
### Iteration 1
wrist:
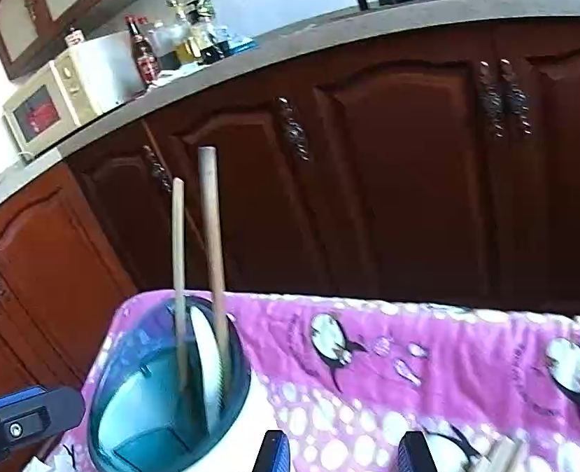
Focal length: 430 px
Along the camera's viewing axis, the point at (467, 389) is 10.6 in out.

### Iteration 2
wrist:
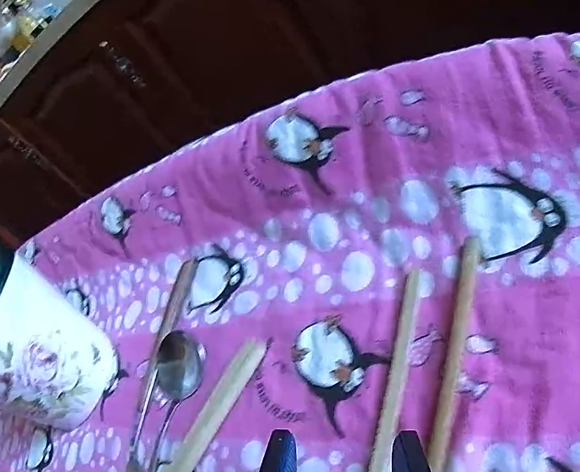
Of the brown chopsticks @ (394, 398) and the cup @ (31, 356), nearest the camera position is the brown chopsticks.
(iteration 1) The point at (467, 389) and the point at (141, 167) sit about 41.1 in from each other.

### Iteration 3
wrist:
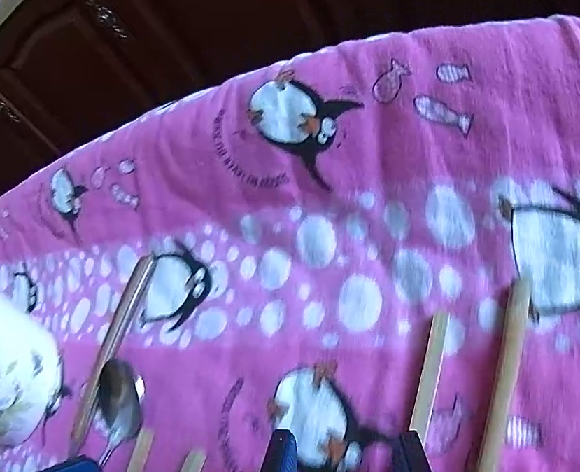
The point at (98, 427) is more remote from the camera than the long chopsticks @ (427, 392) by 2.5 in.
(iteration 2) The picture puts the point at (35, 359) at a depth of 9.9 in.
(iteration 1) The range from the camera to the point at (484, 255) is 34.0 in.
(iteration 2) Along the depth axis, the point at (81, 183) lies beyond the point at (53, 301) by 32.3 in.
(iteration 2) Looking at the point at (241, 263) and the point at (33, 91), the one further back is the point at (33, 91).
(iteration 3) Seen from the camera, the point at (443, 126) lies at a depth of 6.5 in.
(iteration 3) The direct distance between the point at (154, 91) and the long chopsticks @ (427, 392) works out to 35.8 in.
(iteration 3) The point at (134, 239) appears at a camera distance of 10.2 in.
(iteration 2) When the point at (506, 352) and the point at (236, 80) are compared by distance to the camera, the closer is the point at (506, 352).
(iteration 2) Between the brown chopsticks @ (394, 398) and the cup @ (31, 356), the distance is 9.3 in.
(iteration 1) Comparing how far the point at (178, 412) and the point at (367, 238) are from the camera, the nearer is the point at (178, 412).
